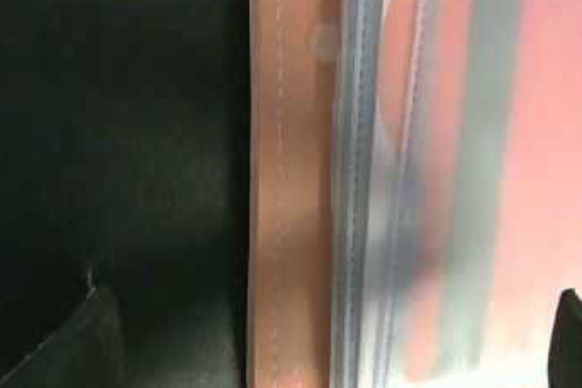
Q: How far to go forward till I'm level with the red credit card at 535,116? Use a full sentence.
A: Looking down the gripper's axis, the fingertips are behind the red credit card at 535,116 by 3.7 centimeters.
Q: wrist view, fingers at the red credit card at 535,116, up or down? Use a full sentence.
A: In image space, the end effector points at the red credit card at 535,116 after moving up.
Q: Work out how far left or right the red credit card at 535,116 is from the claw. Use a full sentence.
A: Relative to the jaws, the side-to-side position of the red credit card at 535,116 is 3.6 centimeters to the right.
